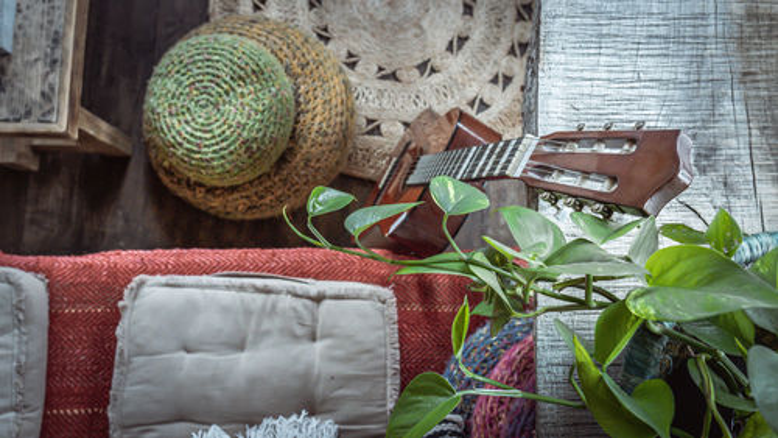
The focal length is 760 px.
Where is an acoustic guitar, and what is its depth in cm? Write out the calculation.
Position in the image: (532, 162)
Edge pixels: (377, 184), (688, 159)
Size in the image = sqrt((688 - 377)**2 + (184 - 159)**2) = 312 px
Real size ~ 42.1 cm
Depth = focal length * real size / size in the image = 760 * 42.1 / 312 = 102.6 cm
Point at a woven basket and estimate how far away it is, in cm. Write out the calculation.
Position in the image: (305, 137)
Edge pixels: (232, 219), (321, 44)
Size in the image = sqrt((321 - 232)**2 + (219 - 44)**2) = 196 px
Real size ~ 43.4 cm
Depth = focal length * real size / size in the image = 760 * 43.4 / 196 = 168.3 cm
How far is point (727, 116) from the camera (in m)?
1.074
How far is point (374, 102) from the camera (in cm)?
188.5
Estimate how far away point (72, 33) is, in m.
1.469
